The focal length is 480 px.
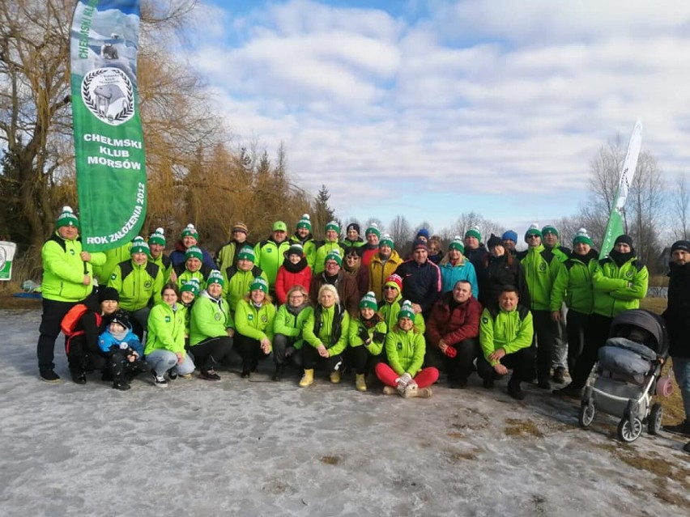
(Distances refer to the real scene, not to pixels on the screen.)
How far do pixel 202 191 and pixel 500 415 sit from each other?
13.1 meters

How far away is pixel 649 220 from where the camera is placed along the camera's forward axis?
98.1ft

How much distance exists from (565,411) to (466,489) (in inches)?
95.8

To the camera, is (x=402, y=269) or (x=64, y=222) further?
(x=402, y=269)

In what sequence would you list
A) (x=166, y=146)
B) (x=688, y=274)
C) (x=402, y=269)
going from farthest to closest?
(x=166, y=146)
(x=402, y=269)
(x=688, y=274)

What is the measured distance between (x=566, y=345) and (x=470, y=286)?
2098 mm

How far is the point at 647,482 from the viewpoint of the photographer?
3.82 metres

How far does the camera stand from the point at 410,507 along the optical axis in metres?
3.30

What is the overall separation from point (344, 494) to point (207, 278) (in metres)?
3.98

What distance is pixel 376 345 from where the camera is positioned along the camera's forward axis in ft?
19.6

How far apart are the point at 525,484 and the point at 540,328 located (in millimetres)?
3200

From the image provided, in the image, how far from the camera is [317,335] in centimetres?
620

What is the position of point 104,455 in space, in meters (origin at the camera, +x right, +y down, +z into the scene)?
(-1.93, 1.59, 3.87)

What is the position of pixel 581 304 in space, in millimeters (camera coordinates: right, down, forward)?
(2997, 586, 6098)

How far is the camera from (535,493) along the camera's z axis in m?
3.56

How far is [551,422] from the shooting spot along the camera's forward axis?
5.04 meters

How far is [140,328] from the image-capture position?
661 centimetres

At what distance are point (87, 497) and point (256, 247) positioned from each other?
15.6 ft

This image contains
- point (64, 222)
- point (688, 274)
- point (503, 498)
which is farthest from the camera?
point (64, 222)

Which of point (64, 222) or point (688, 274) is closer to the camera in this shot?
point (688, 274)

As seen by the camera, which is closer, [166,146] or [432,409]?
[432,409]

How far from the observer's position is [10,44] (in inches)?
505

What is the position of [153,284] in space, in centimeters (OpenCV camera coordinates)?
(-262, 35, 658)
